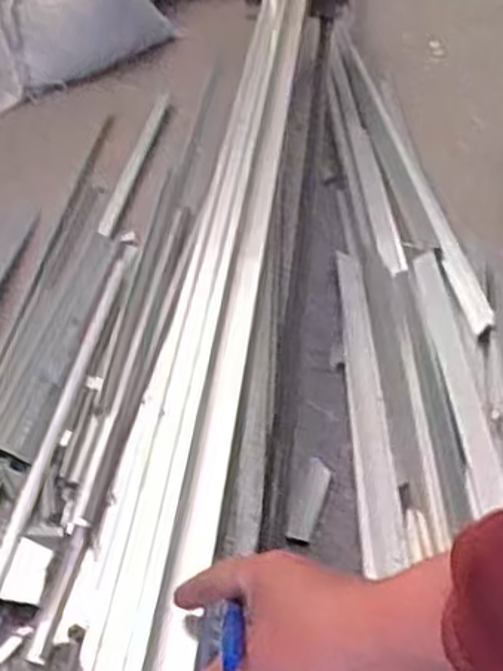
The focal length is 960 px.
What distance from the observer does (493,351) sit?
99.6cm

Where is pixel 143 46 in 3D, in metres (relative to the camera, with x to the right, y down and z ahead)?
(-0.198, -0.527, 1.770)

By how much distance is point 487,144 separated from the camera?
1420mm

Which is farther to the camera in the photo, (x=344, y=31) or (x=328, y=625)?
(x=344, y=31)

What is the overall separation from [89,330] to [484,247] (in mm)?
492

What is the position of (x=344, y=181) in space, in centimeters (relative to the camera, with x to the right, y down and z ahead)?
(13.2, -21.7, 137.2)

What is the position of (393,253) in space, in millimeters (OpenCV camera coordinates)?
(172, -99, 1171)

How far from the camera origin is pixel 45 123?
5.078 ft

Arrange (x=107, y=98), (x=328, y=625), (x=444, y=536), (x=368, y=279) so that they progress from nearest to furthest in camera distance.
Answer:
(x=328, y=625)
(x=444, y=536)
(x=368, y=279)
(x=107, y=98)

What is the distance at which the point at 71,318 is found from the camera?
3.543ft

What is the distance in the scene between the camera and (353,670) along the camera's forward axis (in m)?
0.435

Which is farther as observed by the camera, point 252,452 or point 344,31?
point 344,31

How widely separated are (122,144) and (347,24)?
471mm

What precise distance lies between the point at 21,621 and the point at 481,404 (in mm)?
470

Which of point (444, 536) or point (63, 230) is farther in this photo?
point (63, 230)

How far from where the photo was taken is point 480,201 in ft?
4.234

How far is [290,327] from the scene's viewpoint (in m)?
1.047

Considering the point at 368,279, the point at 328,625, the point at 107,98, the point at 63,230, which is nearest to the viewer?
the point at 328,625

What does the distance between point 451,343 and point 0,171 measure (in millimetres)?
764

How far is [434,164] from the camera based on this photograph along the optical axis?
1390mm

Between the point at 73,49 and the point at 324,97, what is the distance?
465 mm

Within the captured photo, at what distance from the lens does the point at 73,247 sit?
1259mm

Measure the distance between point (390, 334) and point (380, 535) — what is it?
0.282 metres
